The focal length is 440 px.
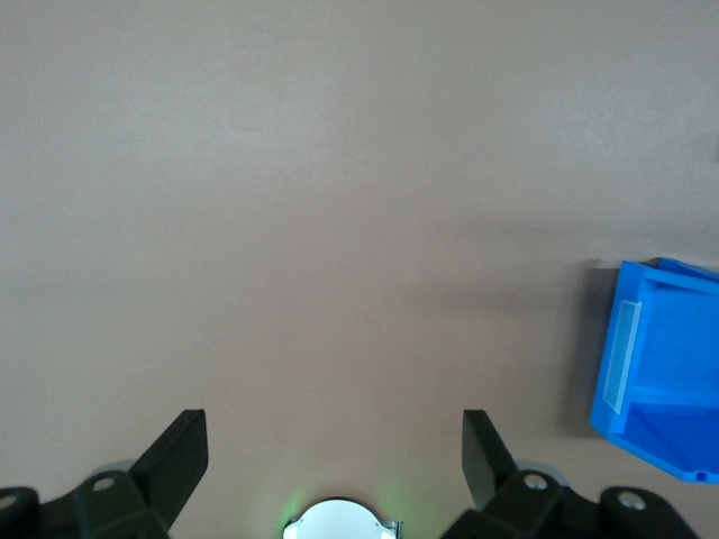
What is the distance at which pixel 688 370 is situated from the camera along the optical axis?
2.037ft

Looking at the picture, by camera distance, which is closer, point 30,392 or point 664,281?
point 664,281

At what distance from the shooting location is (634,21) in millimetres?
526

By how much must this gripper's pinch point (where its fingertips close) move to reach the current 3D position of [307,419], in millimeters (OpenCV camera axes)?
(-77, 167, 523)

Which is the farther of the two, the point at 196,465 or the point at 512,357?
the point at 512,357

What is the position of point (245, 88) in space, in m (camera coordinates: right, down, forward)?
(-0.155, -0.246, 0.573)

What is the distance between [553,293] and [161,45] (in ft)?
2.064

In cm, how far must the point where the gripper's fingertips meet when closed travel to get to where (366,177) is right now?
46.9

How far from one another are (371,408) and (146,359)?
36.0 cm

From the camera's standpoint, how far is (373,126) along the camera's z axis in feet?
1.886

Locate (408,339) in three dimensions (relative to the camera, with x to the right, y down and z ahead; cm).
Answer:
(6.7, 9.7, 64.4)

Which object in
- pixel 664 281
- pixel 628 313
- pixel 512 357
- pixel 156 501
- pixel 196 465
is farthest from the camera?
pixel 512 357

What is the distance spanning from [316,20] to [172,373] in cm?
55.1

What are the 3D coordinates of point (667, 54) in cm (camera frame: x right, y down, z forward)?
(37.7, -27.1, 53.3)

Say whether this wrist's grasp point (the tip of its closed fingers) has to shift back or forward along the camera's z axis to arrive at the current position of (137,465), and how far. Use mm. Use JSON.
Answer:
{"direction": "back", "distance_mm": 48}

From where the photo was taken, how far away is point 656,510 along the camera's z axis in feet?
0.304

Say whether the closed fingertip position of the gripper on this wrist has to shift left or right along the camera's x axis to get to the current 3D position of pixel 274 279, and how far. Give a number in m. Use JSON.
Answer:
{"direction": "left", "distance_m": 0.118}

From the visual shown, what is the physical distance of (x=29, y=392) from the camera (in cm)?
70.6

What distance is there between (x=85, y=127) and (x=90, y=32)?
12.2 cm

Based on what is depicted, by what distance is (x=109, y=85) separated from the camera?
1.913ft

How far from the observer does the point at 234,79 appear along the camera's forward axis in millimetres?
571

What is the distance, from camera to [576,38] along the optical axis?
53.5cm

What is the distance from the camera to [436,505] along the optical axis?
2.336ft

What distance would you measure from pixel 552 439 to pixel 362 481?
308mm

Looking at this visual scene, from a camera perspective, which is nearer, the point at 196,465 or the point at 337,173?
the point at 196,465

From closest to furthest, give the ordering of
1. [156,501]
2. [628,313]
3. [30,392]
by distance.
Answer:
1. [156,501]
2. [628,313]
3. [30,392]

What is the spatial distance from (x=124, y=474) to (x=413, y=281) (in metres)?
0.529
